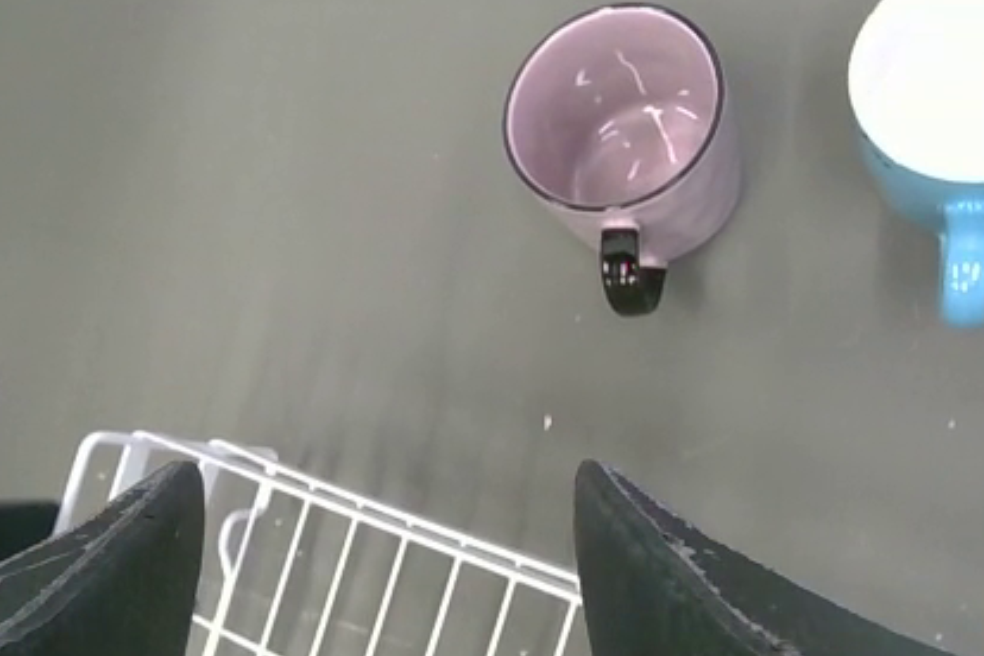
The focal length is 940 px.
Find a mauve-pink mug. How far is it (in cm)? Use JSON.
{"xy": [619, 131], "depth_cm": 45.6}
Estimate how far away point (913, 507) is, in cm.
37.0
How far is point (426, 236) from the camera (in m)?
0.494
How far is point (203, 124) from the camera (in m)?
0.581
